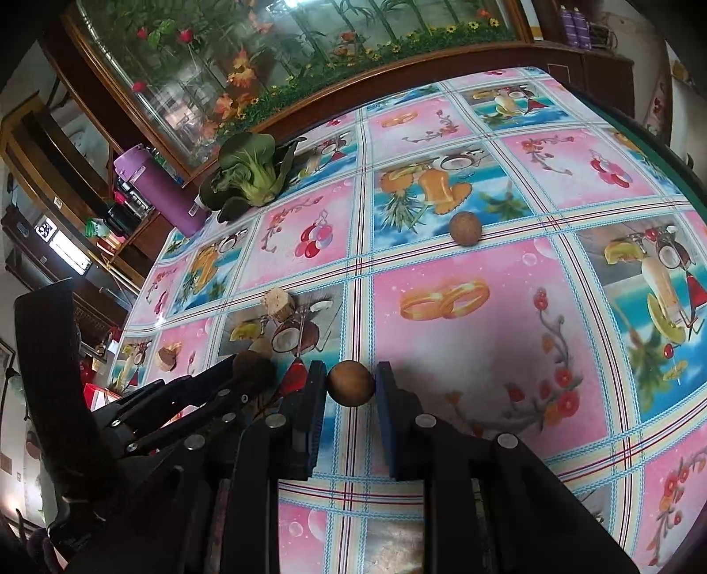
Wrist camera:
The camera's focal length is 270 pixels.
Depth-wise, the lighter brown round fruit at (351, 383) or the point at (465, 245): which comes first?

the lighter brown round fruit at (351, 383)

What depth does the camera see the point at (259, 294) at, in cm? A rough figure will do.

about 23 centimeters

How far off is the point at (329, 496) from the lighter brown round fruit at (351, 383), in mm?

about 69 millimeters

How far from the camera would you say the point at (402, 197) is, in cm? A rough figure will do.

about 22 centimeters

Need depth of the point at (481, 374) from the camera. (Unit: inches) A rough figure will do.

about 5 inches

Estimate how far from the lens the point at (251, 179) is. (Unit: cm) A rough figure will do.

about 30 centimeters

